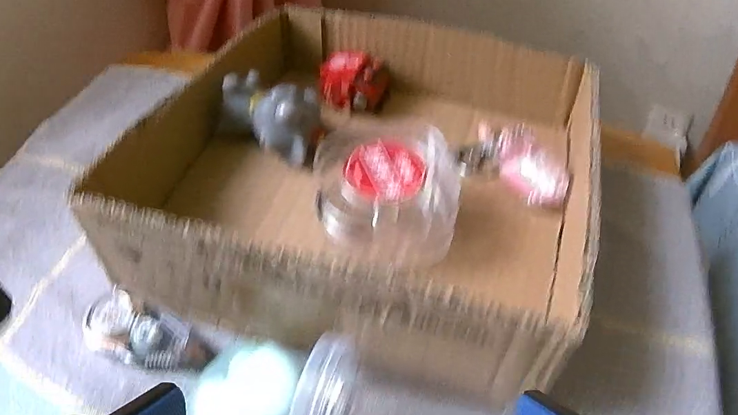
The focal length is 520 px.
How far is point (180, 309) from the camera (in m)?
0.274
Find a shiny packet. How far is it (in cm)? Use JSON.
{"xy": [136, 336], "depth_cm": 26.3}
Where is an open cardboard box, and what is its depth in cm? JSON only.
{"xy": [343, 281], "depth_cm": 20.1}
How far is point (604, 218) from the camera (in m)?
0.327
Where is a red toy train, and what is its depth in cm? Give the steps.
Location: (353, 78)
Opposite edges: (318, 81), (388, 81)
Apparent size = 388 - 318 = 70 px
Actual size ≈ 5.2 cm
Depth = focal length · actual size / apparent size = 520 · 5.2 / 70 = 38.6 cm
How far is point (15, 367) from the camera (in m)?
0.259
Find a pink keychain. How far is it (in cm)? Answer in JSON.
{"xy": [529, 167], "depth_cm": 30.0}
